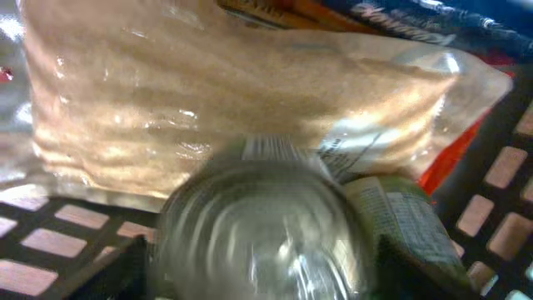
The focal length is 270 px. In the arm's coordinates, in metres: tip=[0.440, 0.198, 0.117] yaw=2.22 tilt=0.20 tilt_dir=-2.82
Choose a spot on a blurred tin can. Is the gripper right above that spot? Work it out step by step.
Blurred tin can: pixel (259, 225)
Spot straight below the gripper: (263, 248)
Gap right in the image ≈ -0.002 m
Gap up in the image ≈ 0.019 m
Image right, in the arm's axes = (cos(yaw), sin(yaw)) = (cos(2.22), sin(2.22)) = (-0.605, 0.797)
Image up, in the arm's axes = (-sin(yaw), cos(yaw)) = (-0.797, -0.605)
Move = gap right × image right + gap up × image up = -0.002 × (-0.605, 0.797) + 0.019 × (-0.797, -0.605) = (-0.014, -0.013) m
Goal = tip + move = (0.440, 0.198) + (-0.014, -0.013) = (0.426, 0.185) m
Length of the move = √((-0.014)² + (-0.013)²) = 0.019 m
Lined up (within 0.02 m)? 0.019 < 0.02, so yes
